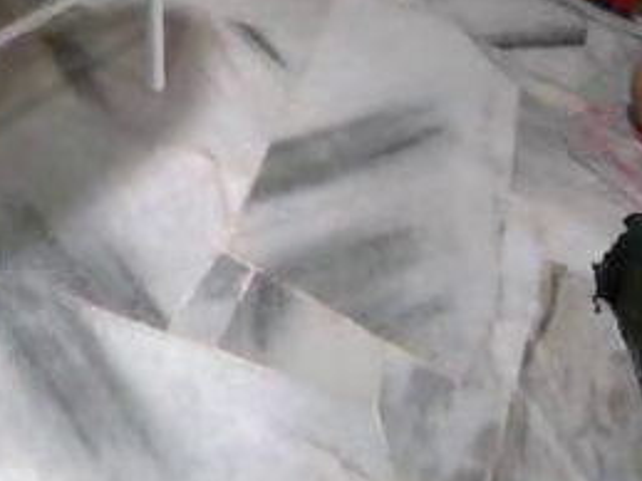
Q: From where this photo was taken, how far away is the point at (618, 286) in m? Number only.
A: 0.109
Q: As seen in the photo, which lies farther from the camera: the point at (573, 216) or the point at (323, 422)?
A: point at (573, 216)
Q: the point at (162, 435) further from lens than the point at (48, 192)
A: No.
